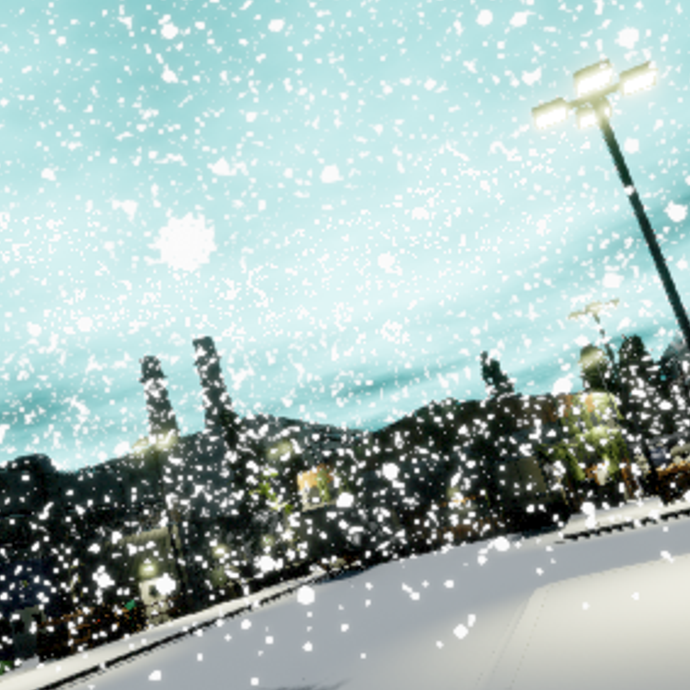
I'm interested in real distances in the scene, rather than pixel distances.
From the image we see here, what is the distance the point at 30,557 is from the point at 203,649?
2121 cm

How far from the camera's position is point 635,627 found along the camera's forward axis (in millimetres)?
12709

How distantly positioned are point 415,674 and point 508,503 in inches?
1207

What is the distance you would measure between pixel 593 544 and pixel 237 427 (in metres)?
38.1

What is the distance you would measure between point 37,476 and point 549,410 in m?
36.0

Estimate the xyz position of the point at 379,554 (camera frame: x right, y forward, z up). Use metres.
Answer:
(1.96, 57.29, -15.20)

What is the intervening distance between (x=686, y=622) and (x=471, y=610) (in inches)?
357

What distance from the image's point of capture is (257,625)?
1191 inches

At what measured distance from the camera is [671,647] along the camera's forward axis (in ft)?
35.8

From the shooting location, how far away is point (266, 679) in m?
17.4

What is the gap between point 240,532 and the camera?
166ft

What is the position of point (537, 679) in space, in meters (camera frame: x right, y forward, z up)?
(2.45, 10.81, -4.44)

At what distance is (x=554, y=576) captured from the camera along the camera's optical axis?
78.1 feet

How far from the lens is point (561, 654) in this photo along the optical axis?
11953 millimetres

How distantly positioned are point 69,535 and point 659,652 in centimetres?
4255

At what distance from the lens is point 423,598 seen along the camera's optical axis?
1027 inches

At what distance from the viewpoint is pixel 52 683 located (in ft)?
79.0

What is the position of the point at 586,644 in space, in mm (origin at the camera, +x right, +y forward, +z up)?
(3475, 12250, -4485)
